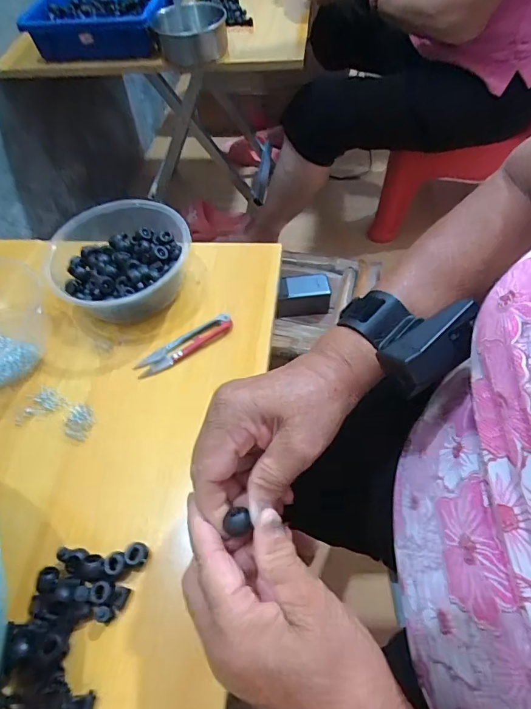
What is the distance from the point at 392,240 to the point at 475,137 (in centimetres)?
31.9

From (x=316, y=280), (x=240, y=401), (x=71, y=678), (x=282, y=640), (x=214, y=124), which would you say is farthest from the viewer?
(x=214, y=124)

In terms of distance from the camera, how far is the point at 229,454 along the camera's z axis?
251 millimetres

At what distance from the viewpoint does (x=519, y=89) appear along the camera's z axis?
0.814 meters

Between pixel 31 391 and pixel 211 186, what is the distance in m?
1.153

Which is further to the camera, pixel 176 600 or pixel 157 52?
pixel 157 52

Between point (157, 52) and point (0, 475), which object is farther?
point (157, 52)

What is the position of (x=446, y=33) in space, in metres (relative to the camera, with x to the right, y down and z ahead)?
(0.304, -0.539, 0.728)

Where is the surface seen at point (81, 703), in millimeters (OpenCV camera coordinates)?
(-115, 218, 270)

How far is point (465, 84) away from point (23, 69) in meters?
0.802

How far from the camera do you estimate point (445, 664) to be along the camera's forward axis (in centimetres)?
24.2

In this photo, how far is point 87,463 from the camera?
0.370m

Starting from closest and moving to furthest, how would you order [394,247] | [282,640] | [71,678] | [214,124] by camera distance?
[282,640] → [71,678] → [394,247] → [214,124]

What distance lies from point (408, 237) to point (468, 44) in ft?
1.525

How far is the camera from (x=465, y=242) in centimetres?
29.8

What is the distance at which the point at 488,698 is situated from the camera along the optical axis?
0.214m

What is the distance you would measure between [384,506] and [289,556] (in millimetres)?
163

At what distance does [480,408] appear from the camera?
0.223m

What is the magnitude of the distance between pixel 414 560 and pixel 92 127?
4.551ft

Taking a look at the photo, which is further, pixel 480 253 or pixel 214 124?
pixel 214 124

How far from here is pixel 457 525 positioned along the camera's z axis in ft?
0.772

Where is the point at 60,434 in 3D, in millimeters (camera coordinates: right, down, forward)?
(-179, 70, 379)

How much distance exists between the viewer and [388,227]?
1.216 metres
